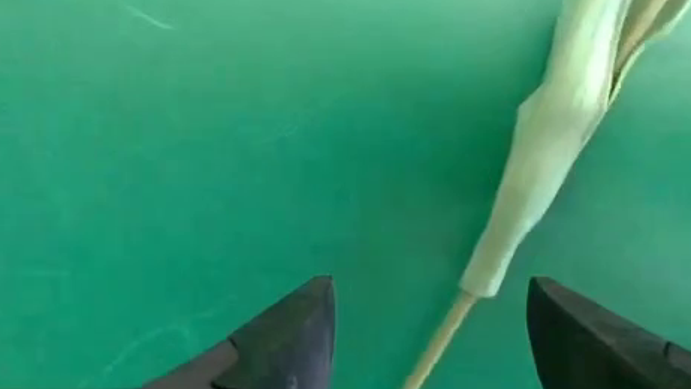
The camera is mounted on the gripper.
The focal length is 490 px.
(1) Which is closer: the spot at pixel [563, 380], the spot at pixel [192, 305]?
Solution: The spot at pixel [563, 380].
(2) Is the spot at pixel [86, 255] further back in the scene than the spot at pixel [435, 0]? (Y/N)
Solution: Y.
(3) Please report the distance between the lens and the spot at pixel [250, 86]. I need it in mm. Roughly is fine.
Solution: 135mm.
